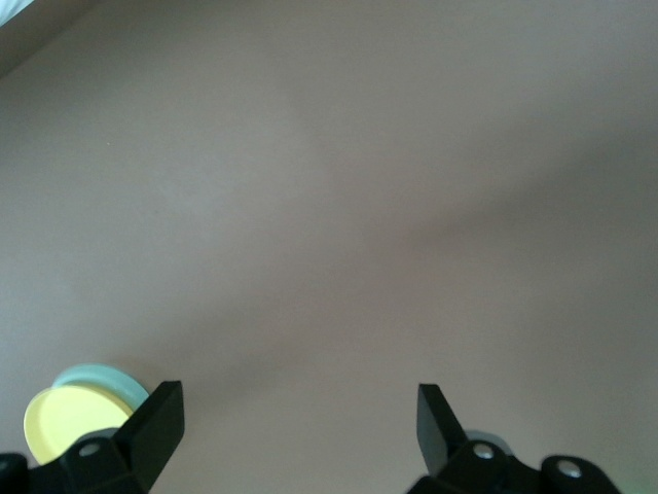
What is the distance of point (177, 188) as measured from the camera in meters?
0.509

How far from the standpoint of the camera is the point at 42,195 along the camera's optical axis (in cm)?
53.3

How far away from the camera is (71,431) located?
0.606 metres

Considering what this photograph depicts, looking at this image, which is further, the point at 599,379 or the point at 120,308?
the point at 120,308

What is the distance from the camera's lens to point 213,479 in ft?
2.063

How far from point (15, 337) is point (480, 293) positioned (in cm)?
68.0

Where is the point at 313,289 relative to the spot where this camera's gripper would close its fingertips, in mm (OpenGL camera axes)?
(-13, 6, -357)

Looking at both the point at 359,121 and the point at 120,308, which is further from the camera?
the point at 120,308

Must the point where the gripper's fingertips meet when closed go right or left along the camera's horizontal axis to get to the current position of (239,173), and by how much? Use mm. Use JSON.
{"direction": "left", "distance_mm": 104}

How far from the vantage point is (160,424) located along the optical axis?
128mm

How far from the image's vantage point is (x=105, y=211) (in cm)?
52.9

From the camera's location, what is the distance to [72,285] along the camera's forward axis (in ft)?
1.854

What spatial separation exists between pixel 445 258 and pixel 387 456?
1.018 feet

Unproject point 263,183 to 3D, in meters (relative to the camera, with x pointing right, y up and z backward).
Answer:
(-0.084, 0.080, -0.493)

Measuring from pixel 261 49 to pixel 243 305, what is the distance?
0.319 m

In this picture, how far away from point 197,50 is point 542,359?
571 mm

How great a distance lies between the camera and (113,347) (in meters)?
0.585

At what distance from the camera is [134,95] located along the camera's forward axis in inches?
19.04

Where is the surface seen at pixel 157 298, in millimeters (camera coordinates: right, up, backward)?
(-243, -71, -555)

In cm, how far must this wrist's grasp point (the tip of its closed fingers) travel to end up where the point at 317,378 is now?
41.2

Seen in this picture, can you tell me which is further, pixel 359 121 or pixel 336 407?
pixel 336 407

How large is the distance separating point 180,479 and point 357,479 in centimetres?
28.7

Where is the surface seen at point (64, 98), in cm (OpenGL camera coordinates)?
(-33.5, 18.8, -49.4)

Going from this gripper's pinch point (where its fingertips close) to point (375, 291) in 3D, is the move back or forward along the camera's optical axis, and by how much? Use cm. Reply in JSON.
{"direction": "forward", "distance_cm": 34.7}

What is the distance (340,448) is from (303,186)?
1.264ft
